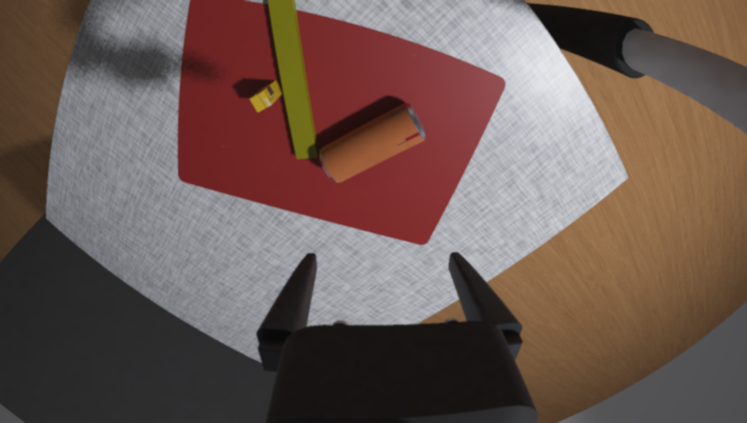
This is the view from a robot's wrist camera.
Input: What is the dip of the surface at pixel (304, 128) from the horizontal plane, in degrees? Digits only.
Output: 0
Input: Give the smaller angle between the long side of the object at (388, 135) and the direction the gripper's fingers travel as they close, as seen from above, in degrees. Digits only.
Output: 31
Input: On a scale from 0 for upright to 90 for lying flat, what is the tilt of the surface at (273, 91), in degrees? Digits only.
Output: 0
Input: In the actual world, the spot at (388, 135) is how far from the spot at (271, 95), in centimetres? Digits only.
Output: 15.0
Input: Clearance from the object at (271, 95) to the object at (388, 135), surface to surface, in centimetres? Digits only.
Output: 8.8
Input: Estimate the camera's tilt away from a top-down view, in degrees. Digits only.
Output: 35
